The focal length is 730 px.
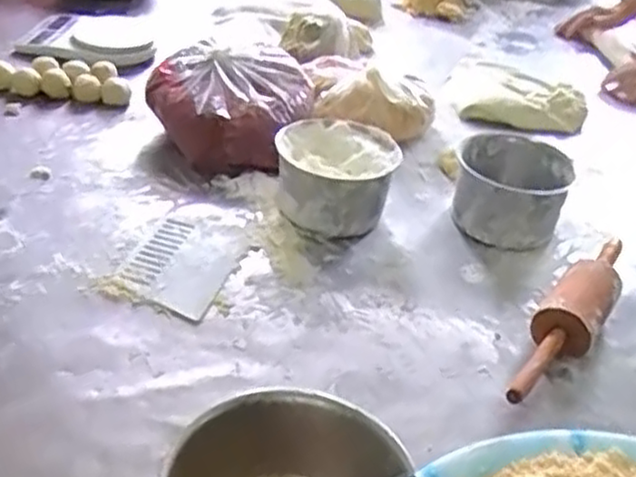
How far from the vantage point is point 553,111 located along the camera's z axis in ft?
3.823

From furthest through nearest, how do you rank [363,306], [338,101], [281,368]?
[338,101]
[363,306]
[281,368]

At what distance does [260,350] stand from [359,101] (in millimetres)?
447

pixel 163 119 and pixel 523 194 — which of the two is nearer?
pixel 523 194

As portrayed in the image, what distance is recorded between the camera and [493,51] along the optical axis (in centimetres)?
144.3

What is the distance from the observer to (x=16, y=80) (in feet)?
3.490

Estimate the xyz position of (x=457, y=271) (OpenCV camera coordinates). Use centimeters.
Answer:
(16.4, 3.9, 85.5)

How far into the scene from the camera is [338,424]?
0.568m

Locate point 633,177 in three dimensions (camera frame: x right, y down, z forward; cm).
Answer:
(48.9, -9.5, 112.8)

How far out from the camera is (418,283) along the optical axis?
0.823m

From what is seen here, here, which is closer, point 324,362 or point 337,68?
point 324,362

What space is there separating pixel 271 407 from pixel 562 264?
1.483 ft

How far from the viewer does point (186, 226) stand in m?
0.850

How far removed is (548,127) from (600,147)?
89mm

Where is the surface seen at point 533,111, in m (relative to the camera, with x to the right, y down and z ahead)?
(0.338, -0.199, 1.139)

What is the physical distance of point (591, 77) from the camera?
54.04 inches

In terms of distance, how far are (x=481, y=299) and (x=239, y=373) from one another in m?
0.294

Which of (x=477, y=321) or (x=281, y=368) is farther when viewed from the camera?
(x=477, y=321)

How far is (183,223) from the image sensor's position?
856 millimetres

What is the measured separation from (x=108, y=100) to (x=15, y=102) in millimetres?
131

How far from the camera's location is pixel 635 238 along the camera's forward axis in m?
1.028

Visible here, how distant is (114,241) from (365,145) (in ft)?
1.066

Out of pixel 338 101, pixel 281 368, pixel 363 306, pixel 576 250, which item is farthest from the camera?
pixel 338 101
